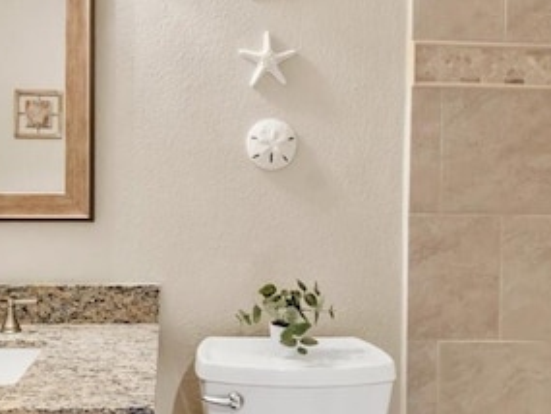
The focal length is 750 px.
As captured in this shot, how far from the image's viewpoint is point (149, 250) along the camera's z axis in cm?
195

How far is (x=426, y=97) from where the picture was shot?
6.59ft

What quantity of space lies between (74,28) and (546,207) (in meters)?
1.32

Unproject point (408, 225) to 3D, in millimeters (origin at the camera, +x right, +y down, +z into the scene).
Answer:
(345, 48, 2007)

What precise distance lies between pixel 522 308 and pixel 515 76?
611mm

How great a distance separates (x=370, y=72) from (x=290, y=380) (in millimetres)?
846

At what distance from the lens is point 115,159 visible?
1931mm

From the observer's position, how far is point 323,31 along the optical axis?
79.0 inches

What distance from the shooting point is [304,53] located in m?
2.00

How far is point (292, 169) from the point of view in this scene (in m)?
1.99

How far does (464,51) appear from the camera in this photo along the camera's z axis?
2.03 meters

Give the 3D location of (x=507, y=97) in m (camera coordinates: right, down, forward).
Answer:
(0.60, -0.29, 2.04)

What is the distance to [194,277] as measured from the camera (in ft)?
6.44

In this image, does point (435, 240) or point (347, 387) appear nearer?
point (347, 387)

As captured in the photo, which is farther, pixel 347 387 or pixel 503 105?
pixel 503 105

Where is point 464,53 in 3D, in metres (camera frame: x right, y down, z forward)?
(0.49, -0.40, 2.02)

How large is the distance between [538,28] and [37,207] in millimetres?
1398

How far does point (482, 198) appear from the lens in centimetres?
204

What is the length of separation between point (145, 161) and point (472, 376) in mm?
1029

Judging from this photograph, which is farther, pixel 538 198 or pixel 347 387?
pixel 538 198

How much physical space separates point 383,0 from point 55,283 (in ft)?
3.76
